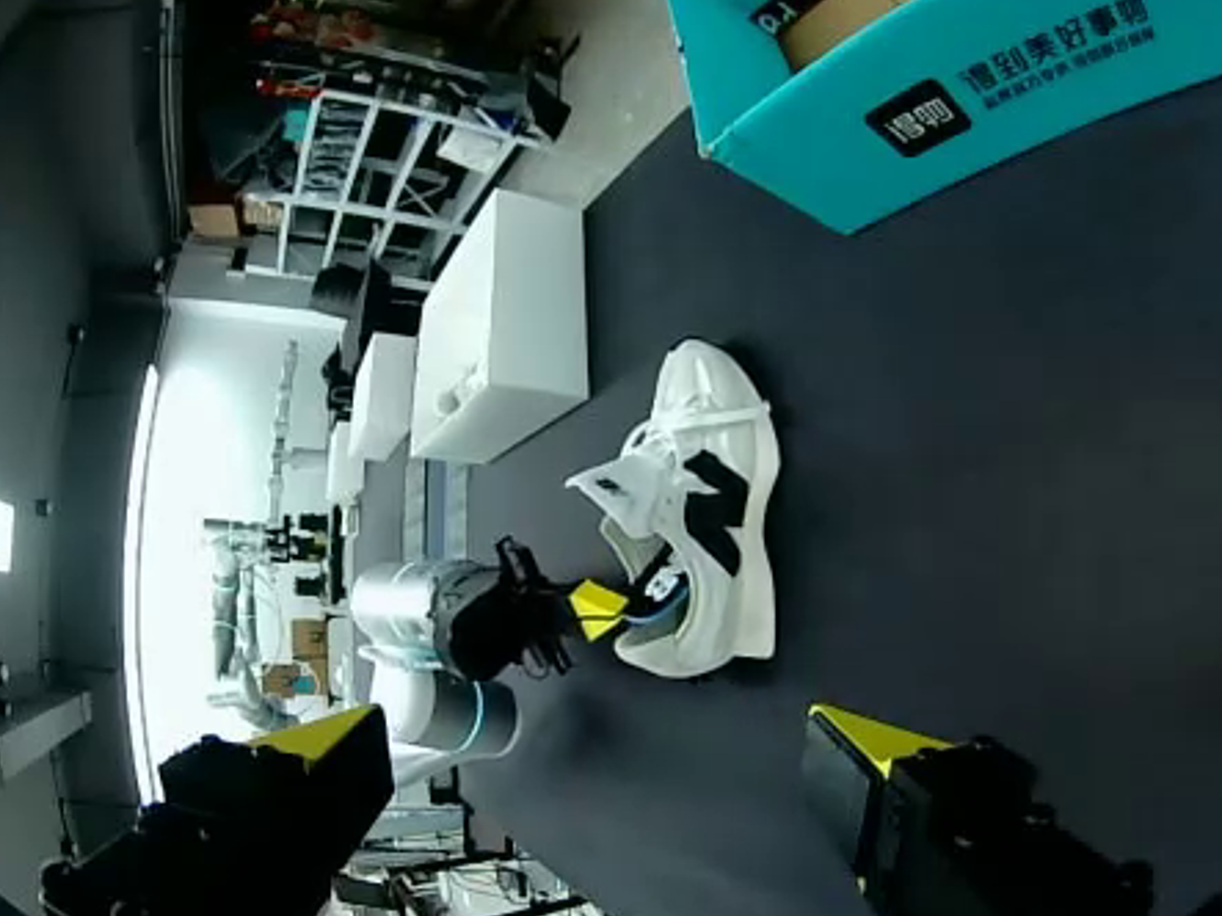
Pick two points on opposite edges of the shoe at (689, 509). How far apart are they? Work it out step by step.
Real size ≈ 14.1 cm
Endpoints: (603, 533), (771, 487)
Apparent size = √((771 − 603)² + (533 − 487)²) = 174 px
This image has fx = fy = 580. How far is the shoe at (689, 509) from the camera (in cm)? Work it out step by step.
Depth = focal length × real size / apparent size = 580 × 14.1 / 174 = 47.0 cm
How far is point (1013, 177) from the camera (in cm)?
26.9
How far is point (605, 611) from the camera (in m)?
0.436
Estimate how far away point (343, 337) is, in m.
4.281
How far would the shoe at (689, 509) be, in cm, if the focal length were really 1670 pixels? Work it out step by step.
Depth = focal length × real size / apparent size = 1670 × 14.1 / 174 = 135.3 cm
